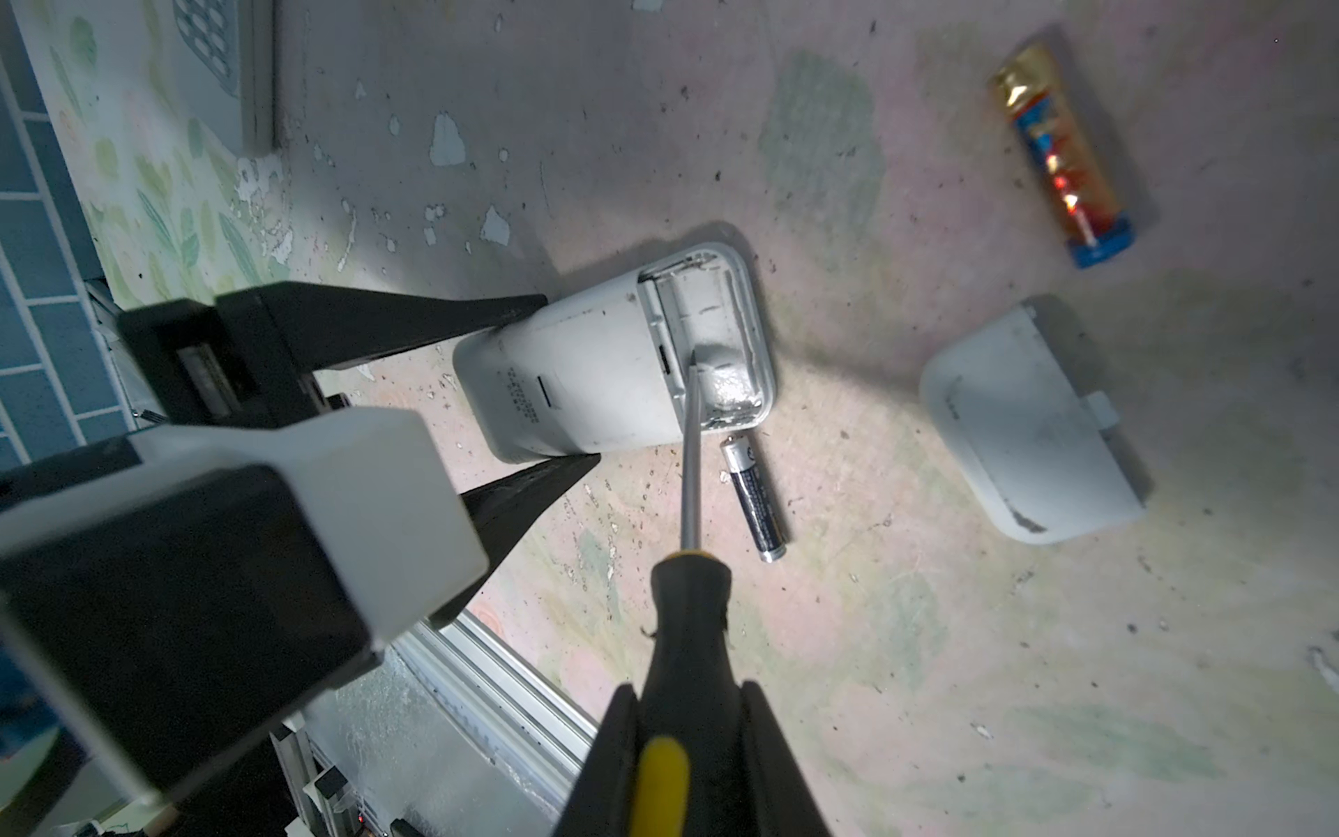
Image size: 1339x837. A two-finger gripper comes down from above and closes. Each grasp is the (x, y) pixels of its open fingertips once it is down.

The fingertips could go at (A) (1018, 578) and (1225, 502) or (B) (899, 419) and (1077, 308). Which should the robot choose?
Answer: B

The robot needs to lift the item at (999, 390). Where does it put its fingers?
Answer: [[916, 474], [1162, 365]]

